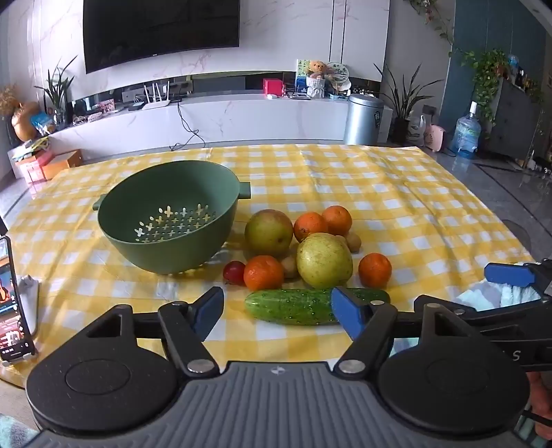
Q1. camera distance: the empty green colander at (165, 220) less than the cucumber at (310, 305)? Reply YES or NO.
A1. NO

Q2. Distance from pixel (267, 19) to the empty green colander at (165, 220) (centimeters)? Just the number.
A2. 183.6

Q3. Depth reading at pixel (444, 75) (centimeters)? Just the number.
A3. 177.8

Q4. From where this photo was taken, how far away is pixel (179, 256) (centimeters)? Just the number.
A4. 27.1

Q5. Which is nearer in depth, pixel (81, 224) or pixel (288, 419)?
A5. pixel (288, 419)

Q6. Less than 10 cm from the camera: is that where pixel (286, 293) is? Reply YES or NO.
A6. NO

